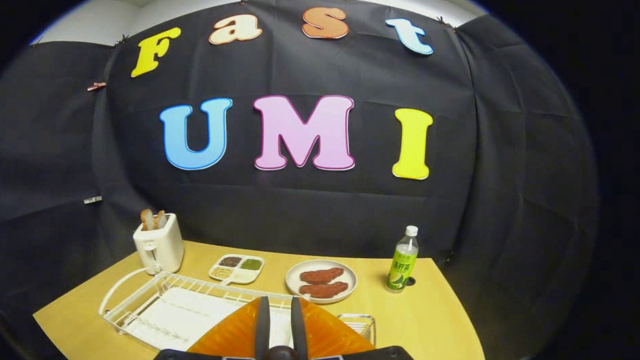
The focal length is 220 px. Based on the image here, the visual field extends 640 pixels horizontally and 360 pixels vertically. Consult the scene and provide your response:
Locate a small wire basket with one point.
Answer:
(359,325)

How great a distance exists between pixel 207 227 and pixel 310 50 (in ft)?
2.952

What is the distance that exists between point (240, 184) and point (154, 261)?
42.4 centimetres

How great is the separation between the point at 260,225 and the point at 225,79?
65.9cm

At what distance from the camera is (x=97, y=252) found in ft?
1.855

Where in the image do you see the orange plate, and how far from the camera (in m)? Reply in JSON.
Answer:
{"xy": [331, 336], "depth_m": 0.081}

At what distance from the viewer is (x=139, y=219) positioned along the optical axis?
73.0cm

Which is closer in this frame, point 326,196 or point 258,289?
point 258,289

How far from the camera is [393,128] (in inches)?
30.29

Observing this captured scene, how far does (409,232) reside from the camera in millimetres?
495

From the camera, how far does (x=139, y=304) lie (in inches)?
12.48

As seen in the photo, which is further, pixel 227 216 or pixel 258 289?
pixel 227 216

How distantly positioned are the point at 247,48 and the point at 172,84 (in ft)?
1.136

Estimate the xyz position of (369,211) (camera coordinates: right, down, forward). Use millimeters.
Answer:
(185, 126, 797)

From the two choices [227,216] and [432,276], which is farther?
[227,216]

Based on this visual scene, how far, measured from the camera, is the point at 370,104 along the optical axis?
75.4cm

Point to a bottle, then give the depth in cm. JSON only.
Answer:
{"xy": [402, 260], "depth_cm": 49.1}

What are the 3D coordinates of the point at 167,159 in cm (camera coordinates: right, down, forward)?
(-58.8, -11.4, 72.0)

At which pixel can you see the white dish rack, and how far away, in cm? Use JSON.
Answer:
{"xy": [162, 309], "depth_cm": 33.3}

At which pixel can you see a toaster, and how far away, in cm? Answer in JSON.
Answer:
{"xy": [158, 244], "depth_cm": 47.1}

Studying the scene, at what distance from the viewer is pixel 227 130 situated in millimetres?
726

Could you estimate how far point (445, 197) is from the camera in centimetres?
82.5
